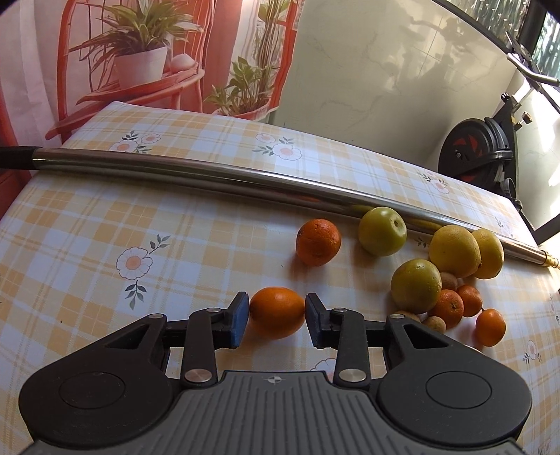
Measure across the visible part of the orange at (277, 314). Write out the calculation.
Actual size ~ 3.1 cm
Opposite edges: (277, 286), (277, 339)
Apparent size = 339 - 286 = 53 px
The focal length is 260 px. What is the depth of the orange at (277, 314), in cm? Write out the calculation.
Depth = focal length * actual size / apparent size = 260 * 3.1 / 53 = 15.2 cm
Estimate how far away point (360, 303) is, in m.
0.209
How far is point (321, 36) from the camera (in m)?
0.931
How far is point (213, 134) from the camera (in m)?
0.329
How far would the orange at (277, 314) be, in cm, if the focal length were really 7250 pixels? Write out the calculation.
Depth = focal length * actual size / apparent size = 7250 * 3.1 / 53 = 424.1 cm
